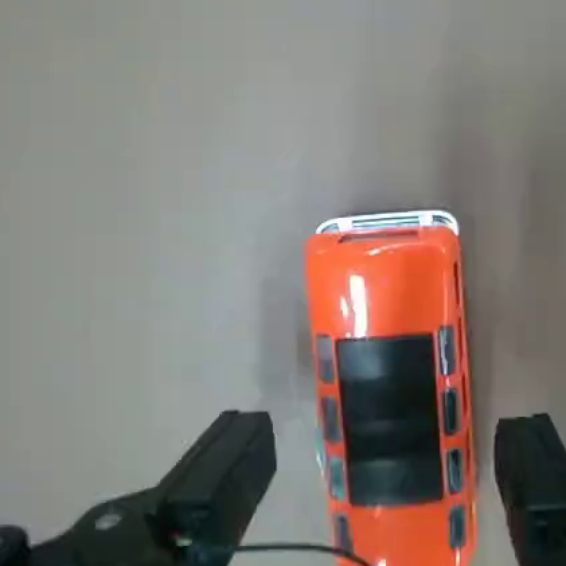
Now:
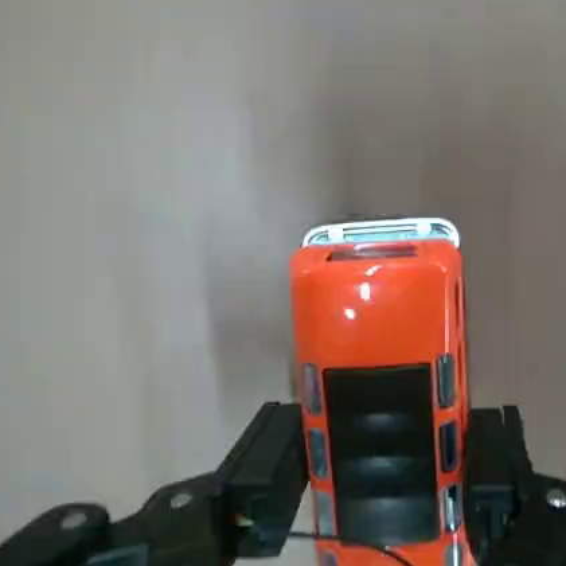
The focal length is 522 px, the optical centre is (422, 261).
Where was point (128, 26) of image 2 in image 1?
[174, 317]
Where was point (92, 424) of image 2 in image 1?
out of view
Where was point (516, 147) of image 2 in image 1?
[491, 436]
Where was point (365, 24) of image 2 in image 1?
hidden
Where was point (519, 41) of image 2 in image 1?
[501, 347]
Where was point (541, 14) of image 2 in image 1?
[522, 325]
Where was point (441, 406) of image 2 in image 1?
moved
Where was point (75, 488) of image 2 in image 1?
out of view
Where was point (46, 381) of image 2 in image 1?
out of view
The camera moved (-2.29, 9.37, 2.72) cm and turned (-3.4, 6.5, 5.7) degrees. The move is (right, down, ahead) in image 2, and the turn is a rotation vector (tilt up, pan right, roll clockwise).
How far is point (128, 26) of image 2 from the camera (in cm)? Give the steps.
In image 1: (174, 317)
Lens distortion: small
Without the rotation = (174, 317) rotated by (3.4, -6.5, -5.7) degrees = (105, 317)
Disparity in y = 317 - 26 = 291 px
Pixels from centre = 317 - 261 = 56 px
Depth = (focal length × move down - pixels from centre × move ahead) / disparity = (522 × 9.37 - 56 × 2.72) / 291 = (4891.14 - 152.32) / 291 = 4738.82 / 291 = 16.3 cm
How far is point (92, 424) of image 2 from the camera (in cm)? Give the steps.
In image 1: out of view, so can't triangulate
Estimated depth ≈ 17.6 cm
